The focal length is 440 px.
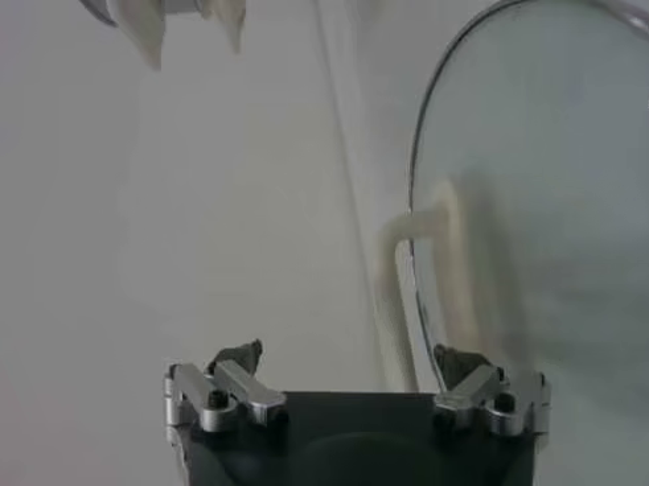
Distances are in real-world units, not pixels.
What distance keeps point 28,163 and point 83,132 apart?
0.082m

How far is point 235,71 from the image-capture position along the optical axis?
2.036 feet

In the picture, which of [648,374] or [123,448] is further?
[123,448]

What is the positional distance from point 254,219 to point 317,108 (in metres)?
0.184

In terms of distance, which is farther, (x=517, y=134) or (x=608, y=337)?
(x=517, y=134)

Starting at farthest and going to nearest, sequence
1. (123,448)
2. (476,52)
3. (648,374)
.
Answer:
(123,448)
(476,52)
(648,374)

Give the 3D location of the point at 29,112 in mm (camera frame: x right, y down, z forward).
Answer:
(-398, -176, 590)

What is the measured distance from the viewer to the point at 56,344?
1.851 ft

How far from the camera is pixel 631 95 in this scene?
0.155m

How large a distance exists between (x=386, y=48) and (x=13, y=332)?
56.7 centimetres

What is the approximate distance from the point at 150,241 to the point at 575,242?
524 mm

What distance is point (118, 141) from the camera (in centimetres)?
59.6

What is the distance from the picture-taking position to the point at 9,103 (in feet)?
1.934

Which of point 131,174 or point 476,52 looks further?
point 131,174

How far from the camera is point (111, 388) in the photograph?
0.565 metres

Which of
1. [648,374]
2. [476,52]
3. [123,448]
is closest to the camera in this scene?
[648,374]

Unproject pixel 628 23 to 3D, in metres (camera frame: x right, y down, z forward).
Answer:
(0.109, -0.079, 0.152)

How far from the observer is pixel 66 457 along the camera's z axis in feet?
1.812

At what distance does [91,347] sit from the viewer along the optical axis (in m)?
0.568

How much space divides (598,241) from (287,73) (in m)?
0.535

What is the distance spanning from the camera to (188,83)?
24.11 inches

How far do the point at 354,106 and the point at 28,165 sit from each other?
1.446 ft

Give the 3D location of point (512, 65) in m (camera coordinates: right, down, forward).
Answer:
(0.107, -0.101, 0.245)
